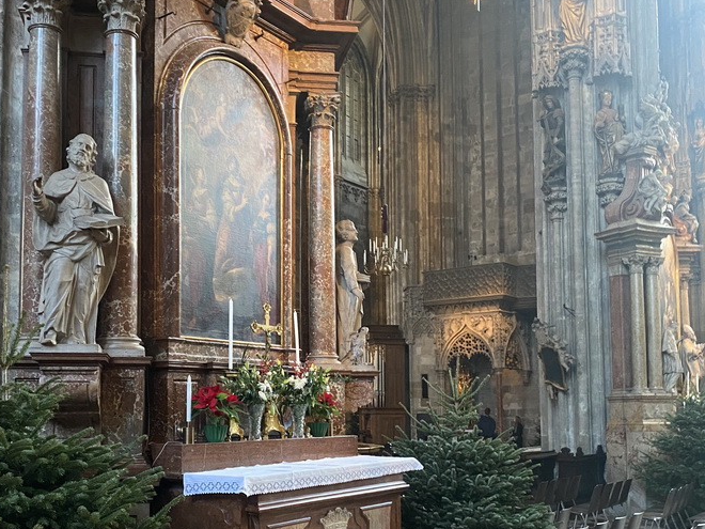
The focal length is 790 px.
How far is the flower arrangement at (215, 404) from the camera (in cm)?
526.6
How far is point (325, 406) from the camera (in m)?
6.094
